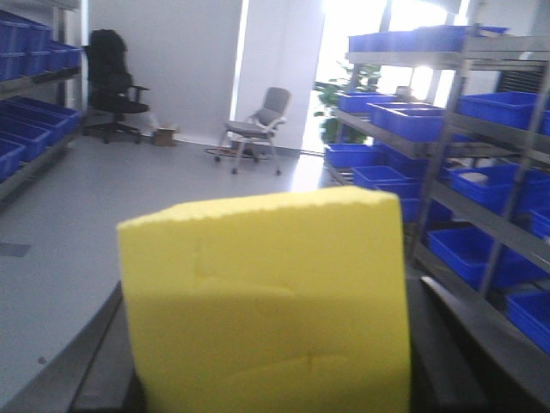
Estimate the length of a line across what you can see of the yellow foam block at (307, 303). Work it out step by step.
Physical size ≈ 5.1 cm
Endpoints: (127, 316), (406, 297)
Size in pixels = sqrt((406 - 127)^2 + (316 - 297)^2) = 280 px
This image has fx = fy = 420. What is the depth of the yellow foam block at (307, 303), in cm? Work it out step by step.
Depth = focal length * physical size / size in pixels = 420 * 5.1 / 280 = 7.7 cm
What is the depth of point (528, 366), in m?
0.072
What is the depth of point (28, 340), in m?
1.571
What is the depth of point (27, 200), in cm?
279.8
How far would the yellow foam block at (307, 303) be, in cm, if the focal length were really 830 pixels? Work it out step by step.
Depth = focal length * physical size / size in pixels = 830 * 5.1 / 280 = 15.1 cm
